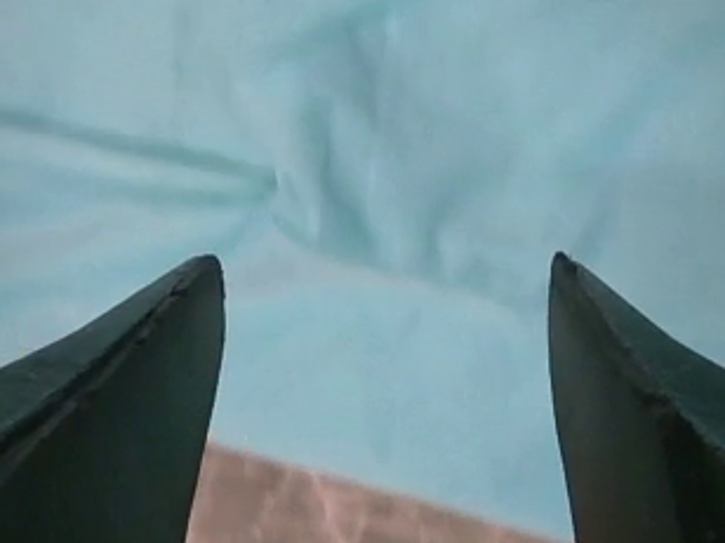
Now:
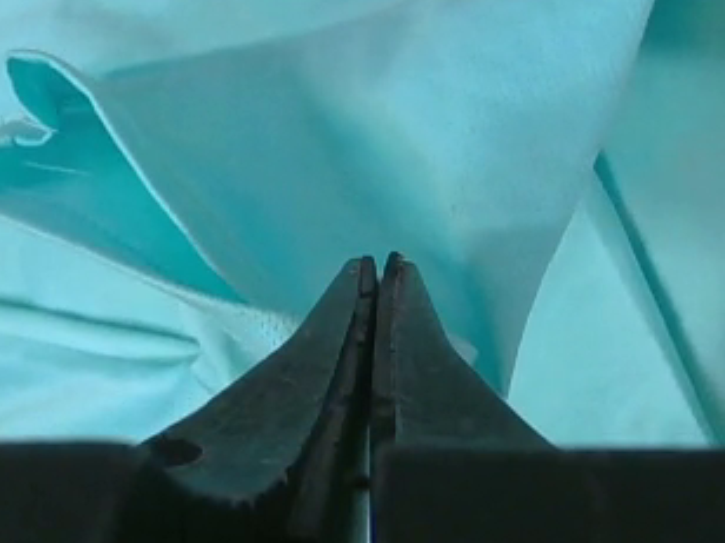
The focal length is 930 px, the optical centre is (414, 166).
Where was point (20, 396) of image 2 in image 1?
[42, 55]
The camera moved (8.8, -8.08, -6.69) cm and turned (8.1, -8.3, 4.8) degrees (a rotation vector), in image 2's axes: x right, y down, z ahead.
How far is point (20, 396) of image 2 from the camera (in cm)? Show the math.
In image 1: (42, 55)
Lens distortion: small
Without the rotation = (42, 55) rotated by (-8.1, 8.3, -4.8) degrees = (190, 214)
Disparity in y = 214 − 396 = -182 px
Pixels from centre = 214 − 166 = 48 px
Depth = (focal length × move down − pixels from centre × move ahead) / disparity = (930 × (-8.08) − 48 × (-6.69)) / (-182) = (-7514.4 − (-321.12)) / (-182) = -7193.28 / (-182) = 39.5 cm
